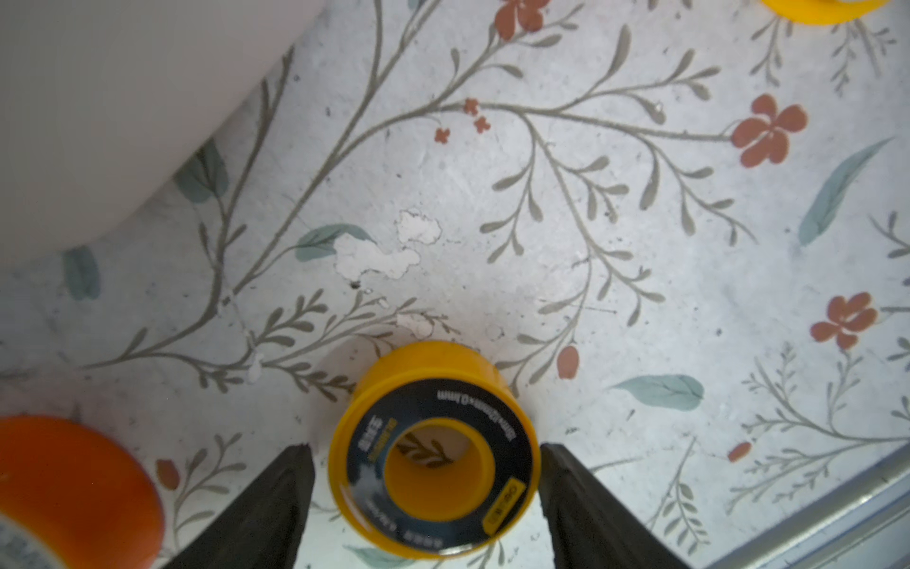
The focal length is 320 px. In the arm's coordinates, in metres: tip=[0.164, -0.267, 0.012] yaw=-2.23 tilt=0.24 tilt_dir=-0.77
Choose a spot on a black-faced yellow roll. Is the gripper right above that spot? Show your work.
Black-faced yellow roll: pixel (435, 453)
Spot straight below the gripper: (433, 446)
Offset right in the image: about 0.000 m
Offset up in the image: about -0.002 m
Image right, in the arm's axes = (cos(yaw), sin(yaw)) = (cos(-2.23), sin(-2.23)) = (-0.612, -0.790)
Image up, in the arm's axes = (-sin(yaw), cos(yaw)) = (0.790, -0.612)
Move = offset right * image right + offset up * image up = 0.000 * (-0.612, -0.790) + (-0.002) * (0.790, -0.612) = (-0.002, 0.001) m
New position = tip + move = (0.164, -0.267) + (-0.002, 0.001) = (0.162, -0.266) m
Length of the move = sqrt((-0.002)^2 + 0.001^2) = 0.002 m
Lined up (within 0.02 m)? 0.002 < 0.02, so yes
